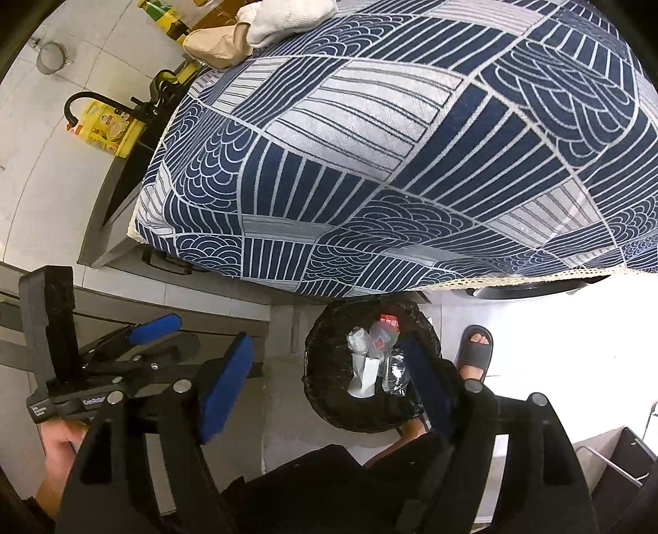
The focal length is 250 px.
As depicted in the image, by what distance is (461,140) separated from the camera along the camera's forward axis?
8.3 centimetres

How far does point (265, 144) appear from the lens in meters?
0.12

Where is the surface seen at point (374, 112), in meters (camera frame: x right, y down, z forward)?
(0.020, -0.068, 0.090)

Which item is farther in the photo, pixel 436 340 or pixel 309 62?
pixel 436 340

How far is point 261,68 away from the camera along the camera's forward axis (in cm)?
16.5

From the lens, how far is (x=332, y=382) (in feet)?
1.47

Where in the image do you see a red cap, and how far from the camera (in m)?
[390,320], 0.450 m

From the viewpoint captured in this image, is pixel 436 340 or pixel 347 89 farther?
pixel 436 340

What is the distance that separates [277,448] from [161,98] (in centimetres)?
142.4

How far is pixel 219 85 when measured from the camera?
21.2 cm

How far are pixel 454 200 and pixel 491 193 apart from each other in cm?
2.2

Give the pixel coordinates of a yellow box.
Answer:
(111, 132)

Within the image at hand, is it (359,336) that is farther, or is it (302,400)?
(302,400)

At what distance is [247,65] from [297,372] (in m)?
1.06

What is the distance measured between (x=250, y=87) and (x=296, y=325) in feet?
3.27

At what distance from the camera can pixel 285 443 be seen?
0.99 metres

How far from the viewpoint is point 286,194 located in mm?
143

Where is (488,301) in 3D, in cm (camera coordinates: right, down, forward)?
(56.2, 10.1, 74.2)

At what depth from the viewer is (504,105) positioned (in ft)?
0.21
